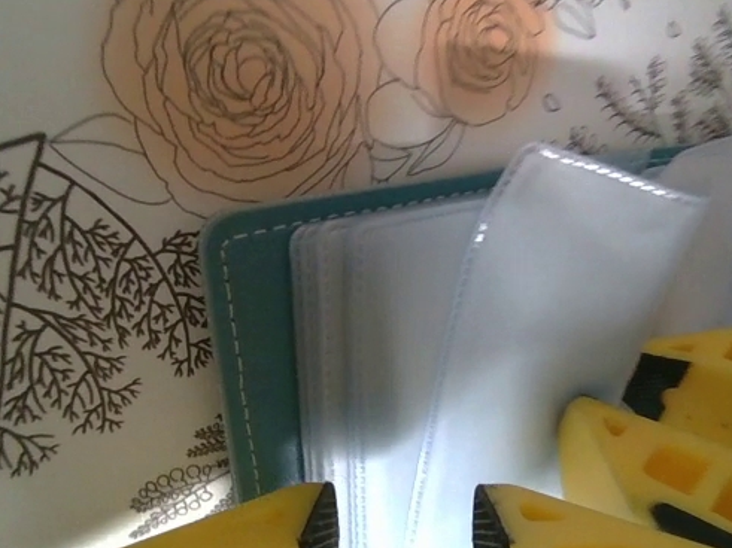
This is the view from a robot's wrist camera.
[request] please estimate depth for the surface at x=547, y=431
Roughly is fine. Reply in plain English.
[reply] It's about 13 centimeters away.
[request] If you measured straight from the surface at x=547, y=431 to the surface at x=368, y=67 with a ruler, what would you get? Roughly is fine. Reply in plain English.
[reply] roughly 8 centimeters
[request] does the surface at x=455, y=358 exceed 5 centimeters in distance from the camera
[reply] yes
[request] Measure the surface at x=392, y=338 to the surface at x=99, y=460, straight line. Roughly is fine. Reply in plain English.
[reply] They're about 5 centimeters apart.
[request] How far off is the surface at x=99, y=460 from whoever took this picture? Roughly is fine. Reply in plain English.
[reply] 9 centimeters from the camera.
